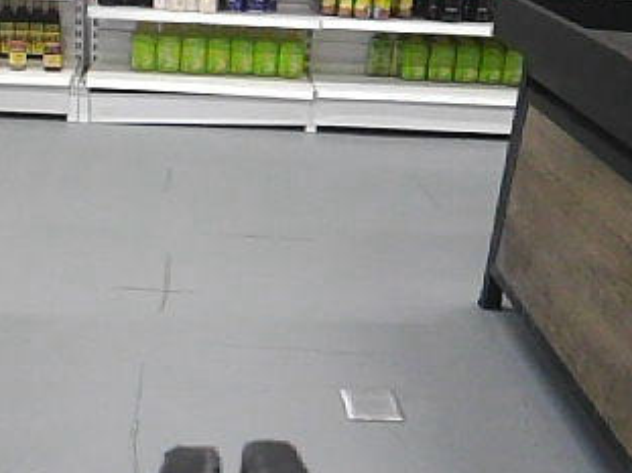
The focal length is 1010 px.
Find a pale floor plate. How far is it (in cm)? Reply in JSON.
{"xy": [372, 407], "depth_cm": 205.0}
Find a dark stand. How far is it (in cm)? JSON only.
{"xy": [600, 321], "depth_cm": 183.1}
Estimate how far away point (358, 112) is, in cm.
399.6
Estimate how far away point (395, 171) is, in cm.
359.4
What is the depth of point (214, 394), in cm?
207.4
